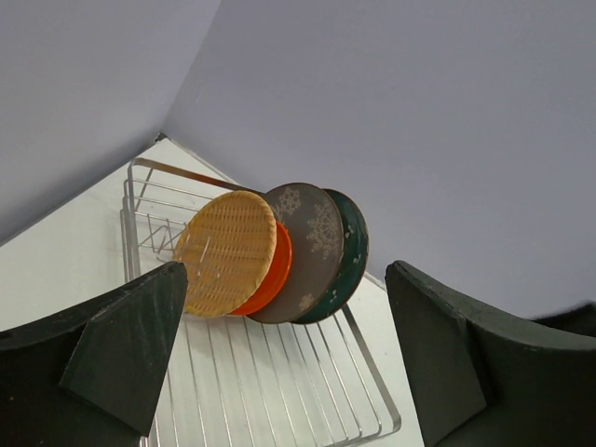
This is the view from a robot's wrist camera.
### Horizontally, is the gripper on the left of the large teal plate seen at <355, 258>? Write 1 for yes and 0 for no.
1

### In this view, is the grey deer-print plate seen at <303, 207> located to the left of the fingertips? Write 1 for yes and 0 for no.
0

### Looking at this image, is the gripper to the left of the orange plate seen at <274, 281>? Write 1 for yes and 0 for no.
0

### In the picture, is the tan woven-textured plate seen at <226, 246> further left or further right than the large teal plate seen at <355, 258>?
left

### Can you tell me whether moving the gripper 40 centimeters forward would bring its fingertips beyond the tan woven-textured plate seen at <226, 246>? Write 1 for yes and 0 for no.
1

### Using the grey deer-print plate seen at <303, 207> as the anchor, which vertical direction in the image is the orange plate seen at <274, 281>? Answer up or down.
down

